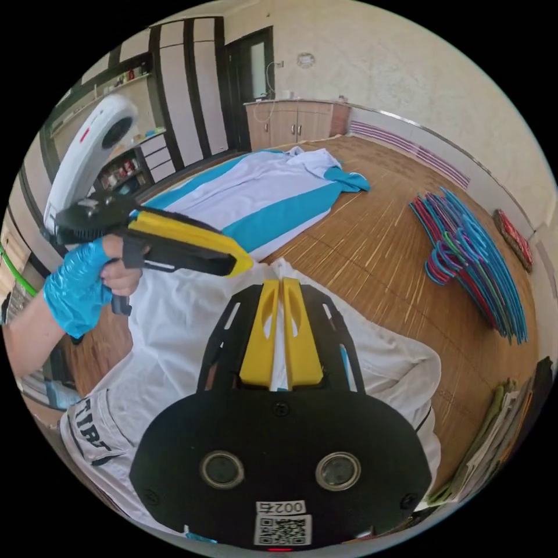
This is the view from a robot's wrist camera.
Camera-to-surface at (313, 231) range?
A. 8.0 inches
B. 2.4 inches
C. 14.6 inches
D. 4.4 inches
C
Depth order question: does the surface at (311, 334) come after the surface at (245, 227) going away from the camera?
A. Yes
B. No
B
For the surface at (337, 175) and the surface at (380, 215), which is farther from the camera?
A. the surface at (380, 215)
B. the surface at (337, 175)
B
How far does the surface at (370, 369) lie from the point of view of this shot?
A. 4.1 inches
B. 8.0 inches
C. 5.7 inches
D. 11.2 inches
B
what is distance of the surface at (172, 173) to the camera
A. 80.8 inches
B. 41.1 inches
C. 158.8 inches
A
